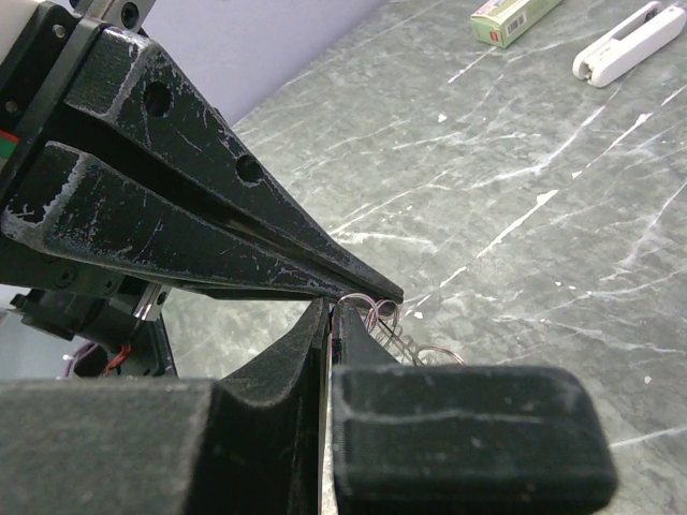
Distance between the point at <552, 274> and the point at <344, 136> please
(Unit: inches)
Just about 13.3in.
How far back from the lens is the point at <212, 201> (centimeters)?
The camera is 11.7cm from the point at <212, 201>.
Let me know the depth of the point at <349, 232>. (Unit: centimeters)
Estimated at 48.2cm.
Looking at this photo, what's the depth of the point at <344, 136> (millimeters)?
It's 578mm away.
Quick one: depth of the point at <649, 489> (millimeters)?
260mm, roughly.
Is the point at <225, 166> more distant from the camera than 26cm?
nope
